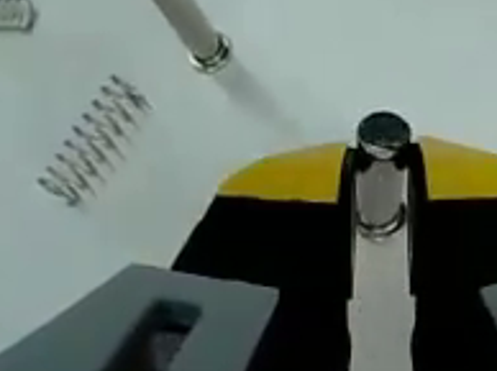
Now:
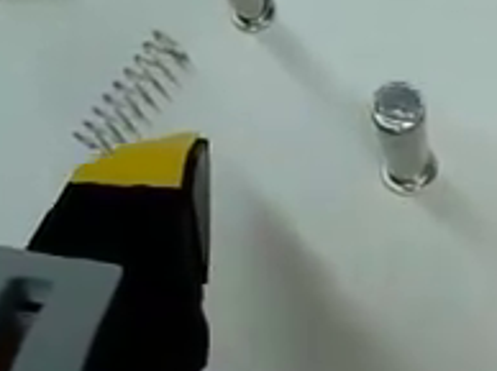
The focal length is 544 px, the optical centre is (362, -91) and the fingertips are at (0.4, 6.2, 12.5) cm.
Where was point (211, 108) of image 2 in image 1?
[172, 151]
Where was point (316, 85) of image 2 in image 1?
[274, 123]
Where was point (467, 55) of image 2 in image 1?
[428, 85]
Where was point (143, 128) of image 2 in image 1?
[106, 173]
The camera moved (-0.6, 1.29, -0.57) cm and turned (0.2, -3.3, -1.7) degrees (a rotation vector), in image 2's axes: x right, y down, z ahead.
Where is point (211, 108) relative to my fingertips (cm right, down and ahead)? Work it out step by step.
In image 1: (172, 151)
Lens distortion: too large to triangulate
Depth by eye ≈ 17.2 cm
Right of the camera ≈ -5.2 cm
Down from the camera ≈ 6.8 cm
Offset = (right, down, depth) - fingertips = (-5.2, 6.8, 17.2) - (0.4, 6.2, 12.5) = (-5.6, 0.6, 4.7) cm
Would closing now pinch that exact spot? no
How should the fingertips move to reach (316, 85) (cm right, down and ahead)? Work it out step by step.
In image 1: (274, 123)
Lens distortion: too large to triangulate
Depth by eye ≈ 17.5 cm
Right of the camera ≈ -1.5 cm
Down from the camera ≈ 5.9 cm
Offset = (right, down, depth) - fingertips = (-1.5, 5.9, 17.5) - (0.4, 6.2, 12.5) = (-1.9, -0.3, 5.0) cm
Would closing now pinch that exact spot? no
